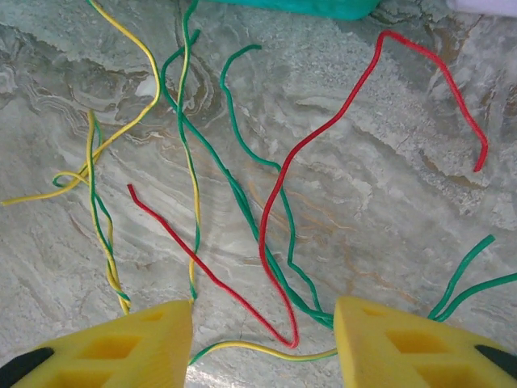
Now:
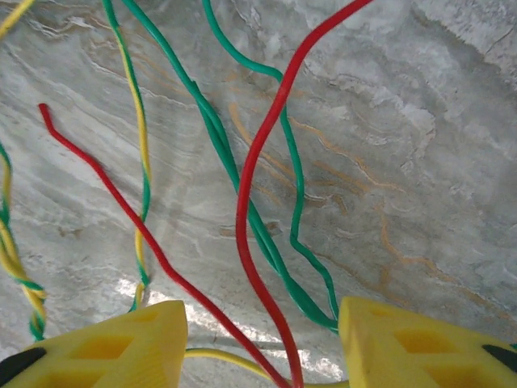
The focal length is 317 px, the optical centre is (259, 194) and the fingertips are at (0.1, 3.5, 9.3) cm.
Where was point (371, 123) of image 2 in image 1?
[334, 190]
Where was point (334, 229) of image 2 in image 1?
[316, 256]
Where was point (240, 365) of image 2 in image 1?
[258, 353]
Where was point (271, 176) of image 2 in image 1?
[274, 225]
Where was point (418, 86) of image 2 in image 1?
[360, 168]
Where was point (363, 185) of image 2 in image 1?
[331, 228]
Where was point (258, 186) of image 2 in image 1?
[267, 231]
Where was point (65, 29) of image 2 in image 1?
[146, 139]
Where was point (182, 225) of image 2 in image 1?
[219, 258]
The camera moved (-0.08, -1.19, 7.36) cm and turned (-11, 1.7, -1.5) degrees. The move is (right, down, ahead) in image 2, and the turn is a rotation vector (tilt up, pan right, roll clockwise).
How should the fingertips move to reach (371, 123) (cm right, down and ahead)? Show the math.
In image 1: (334, 190)
Lens distortion: small
Without the rotation = (334, 190) rotated by (11, -1.7, 1.5) degrees = (326, 130)
Shift in x = 326 - 371 = -45 px
Pixels from centre = 326 - 259 = 67 px
Depth = (focal length × move right - pixels from centre × move ahead) / shift = (317 × (-0.08) - 67 × 7.36) / (-45) = (-25.36 - 493.12) / (-45) = -518.48 / (-45) = 11.5 cm
Right of the camera = (x - centre x) × depth / focal length = (371 - 259) × 11.5 / 317 = 4.1 cm
Down from the camera = (y - centre y) × depth / focal length = (123 - 194) × 11.5 / 317 = -2.6 cm
From the fingertips = (right, down, depth) - fingertips = (4.1, -2.6, 11.5) - (0.1, 3.5, 9.3) = (4.0, -6.1, 2.2) cm
Would the fingertips close on that exact spot? no
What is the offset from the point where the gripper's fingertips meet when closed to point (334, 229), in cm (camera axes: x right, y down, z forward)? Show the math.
In image 1: (316, 256)
Lens distortion: small
Without the rotation = (316, 256) rotated by (11, -1.7, 1.5) degrees = (305, 196)
Shift in y = 196 - 229 = -33 px
Pixels from centre = 196 - 194 = 2 px
Depth = (focal length × move down - pixels from centre × move ahead) / shift = (317 × (-1.19) - 2 × 7.36) / (-33) = (-377.23 - 14.72) / (-33) = -391.95 / (-33) = 11.9 cm
Right of the camera = (x - centre x) × depth / focal length = (334 - 259) × 11.9 / 317 = 2.8 cm
Down from the camera = (y - centre y) × depth / focal length = (229 - 194) × 11.9 / 317 = 1.3 cm
From the fingertips = (right, down, depth) - fingertips = (2.8, 1.3, 11.9) - (0.1, 3.5, 9.3) = (2.7, -2.2, 2.6) cm
Would the fingertips close on that exact spot? no
